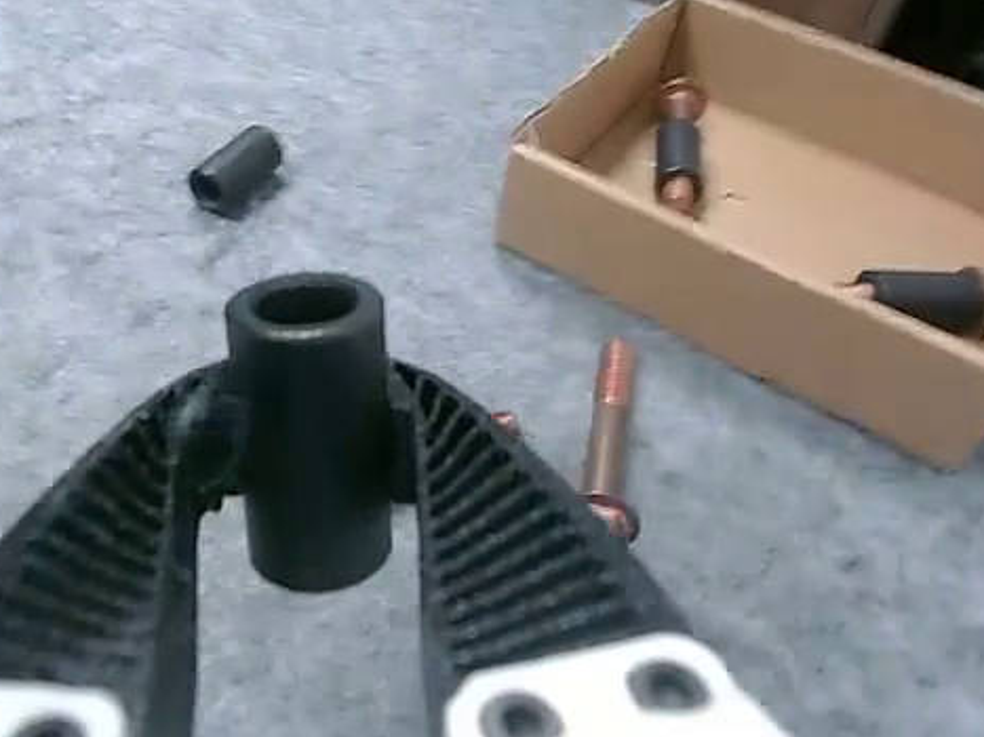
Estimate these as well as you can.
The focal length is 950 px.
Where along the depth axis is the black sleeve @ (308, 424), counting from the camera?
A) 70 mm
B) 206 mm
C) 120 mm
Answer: C
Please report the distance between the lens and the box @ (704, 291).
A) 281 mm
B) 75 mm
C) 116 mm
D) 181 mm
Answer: A
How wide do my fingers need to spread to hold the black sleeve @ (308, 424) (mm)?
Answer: 19 mm.
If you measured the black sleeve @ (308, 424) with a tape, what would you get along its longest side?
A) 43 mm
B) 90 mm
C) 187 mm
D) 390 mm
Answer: A
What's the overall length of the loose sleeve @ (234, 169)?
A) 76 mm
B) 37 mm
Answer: B
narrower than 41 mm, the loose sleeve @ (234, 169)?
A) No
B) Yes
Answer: B
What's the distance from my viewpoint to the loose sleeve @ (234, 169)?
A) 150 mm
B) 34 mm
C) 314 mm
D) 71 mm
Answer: C
